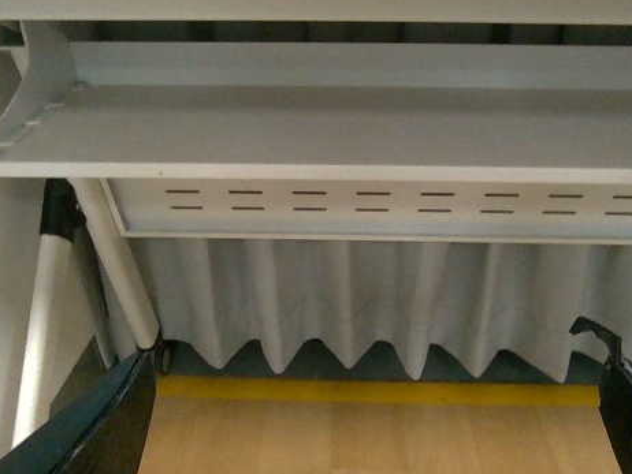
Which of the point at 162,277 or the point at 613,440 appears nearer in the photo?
the point at 613,440

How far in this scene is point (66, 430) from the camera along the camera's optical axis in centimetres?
7.6

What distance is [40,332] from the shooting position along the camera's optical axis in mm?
761

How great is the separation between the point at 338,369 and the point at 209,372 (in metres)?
0.217

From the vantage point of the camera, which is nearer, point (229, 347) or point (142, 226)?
point (142, 226)

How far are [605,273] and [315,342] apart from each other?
537 millimetres

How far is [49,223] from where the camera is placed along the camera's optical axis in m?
0.781

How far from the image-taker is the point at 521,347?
36.13 inches

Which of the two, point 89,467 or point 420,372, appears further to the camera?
point 420,372

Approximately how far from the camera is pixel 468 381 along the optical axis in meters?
0.892

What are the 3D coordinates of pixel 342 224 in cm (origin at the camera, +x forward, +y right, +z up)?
(79.4, 3.9, 1.8)

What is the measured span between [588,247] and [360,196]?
0.454 metres

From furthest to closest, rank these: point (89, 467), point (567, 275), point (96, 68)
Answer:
point (567, 275), point (96, 68), point (89, 467)

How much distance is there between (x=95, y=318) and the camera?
945 mm

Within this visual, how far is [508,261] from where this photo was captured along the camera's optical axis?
0.972 metres

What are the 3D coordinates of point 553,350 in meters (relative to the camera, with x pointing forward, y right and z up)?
(0.860, 0.376, -0.180)

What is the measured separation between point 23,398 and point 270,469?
0.356 metres

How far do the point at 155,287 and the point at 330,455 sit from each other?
411mm

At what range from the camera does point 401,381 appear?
89.9 cm

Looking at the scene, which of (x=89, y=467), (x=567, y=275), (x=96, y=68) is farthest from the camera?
(x=567, y=275)

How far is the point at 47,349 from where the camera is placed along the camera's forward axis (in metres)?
0.768

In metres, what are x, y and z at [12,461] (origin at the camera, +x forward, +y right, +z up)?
(0.071, -0.040, -0.030)

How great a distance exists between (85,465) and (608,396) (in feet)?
0.285
